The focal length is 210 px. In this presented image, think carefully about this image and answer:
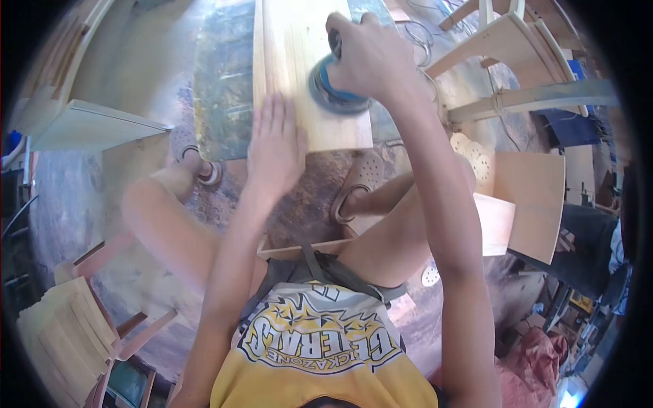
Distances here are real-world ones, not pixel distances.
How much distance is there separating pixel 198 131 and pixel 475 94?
46.17 inches

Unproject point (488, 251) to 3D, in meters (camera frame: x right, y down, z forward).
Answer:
(0.594, 0.128, 0.545)

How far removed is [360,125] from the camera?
0.329m

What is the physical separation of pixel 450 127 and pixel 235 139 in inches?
32.86

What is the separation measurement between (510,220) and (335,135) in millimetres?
714

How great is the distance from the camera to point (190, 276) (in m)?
0.286

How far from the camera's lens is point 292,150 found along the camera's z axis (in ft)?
0.983

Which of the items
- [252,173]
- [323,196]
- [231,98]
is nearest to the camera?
[252,173]

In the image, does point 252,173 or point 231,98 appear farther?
point 231,98

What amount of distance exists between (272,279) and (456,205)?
37.8 cm

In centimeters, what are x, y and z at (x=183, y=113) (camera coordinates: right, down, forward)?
(-50.8, -37.8, 60.3)

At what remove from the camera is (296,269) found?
1.558ft

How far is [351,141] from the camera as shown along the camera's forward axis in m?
0.335

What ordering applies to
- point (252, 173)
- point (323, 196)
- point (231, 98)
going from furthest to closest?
point (323, 196), point (231, 98), point (252, 173)

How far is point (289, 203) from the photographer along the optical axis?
724mm

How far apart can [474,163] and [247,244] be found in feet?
2.564

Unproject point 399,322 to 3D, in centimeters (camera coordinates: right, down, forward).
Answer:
(39.5, 52.6, 86.7)

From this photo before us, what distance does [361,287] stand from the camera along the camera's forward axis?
1.360ft

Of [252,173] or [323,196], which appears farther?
[323,196]

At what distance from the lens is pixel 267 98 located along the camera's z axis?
303mm

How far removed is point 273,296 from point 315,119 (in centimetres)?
30.1

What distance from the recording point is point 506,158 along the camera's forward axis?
610 mm
